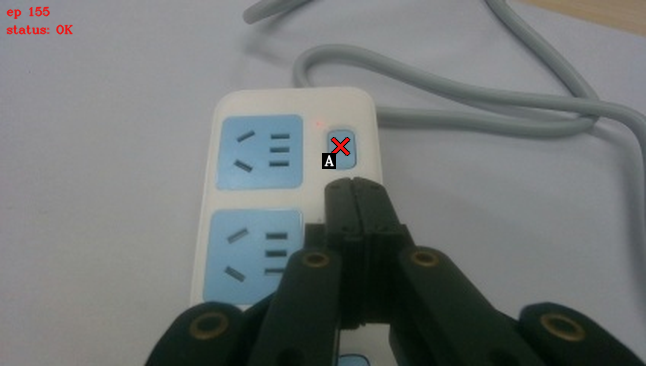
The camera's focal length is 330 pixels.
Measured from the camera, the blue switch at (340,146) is thirteen centimetres away.
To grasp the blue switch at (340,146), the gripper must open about one centimetre.
